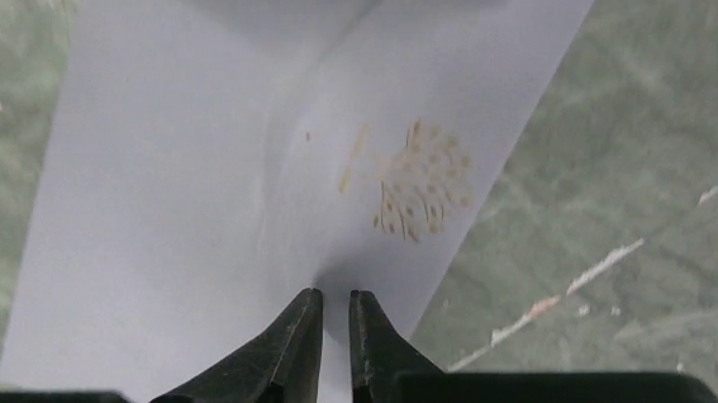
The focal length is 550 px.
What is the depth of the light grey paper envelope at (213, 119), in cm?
14.1
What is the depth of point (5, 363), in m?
0.171
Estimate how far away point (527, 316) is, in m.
0.158
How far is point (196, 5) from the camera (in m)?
0.130
